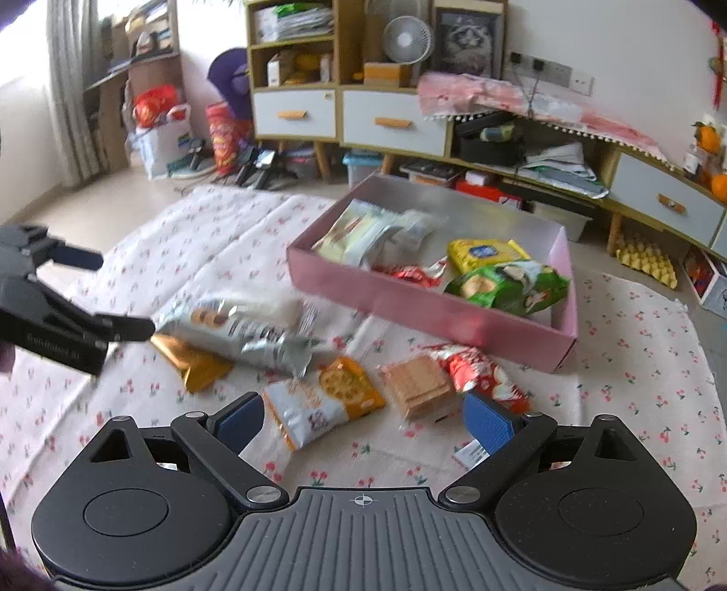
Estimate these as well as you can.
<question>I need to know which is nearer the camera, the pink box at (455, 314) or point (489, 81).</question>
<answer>The pink box at (455, 314).</answer>
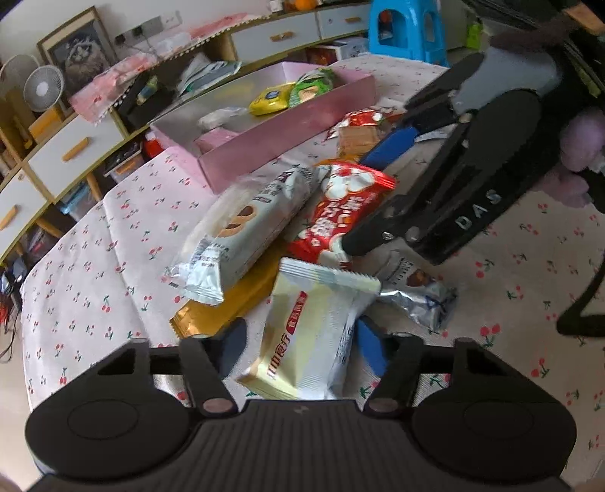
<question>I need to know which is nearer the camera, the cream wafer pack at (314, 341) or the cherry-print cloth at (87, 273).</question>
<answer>The cream wafer pack.</answer>
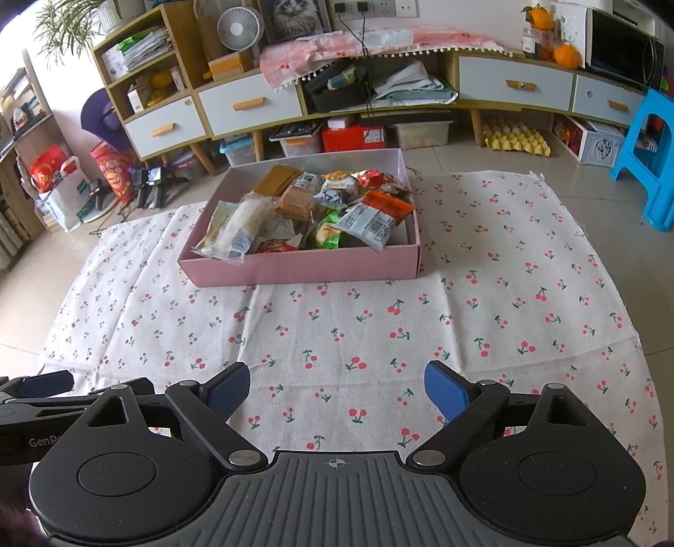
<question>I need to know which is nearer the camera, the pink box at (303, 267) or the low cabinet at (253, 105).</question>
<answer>The pink box.</answer>
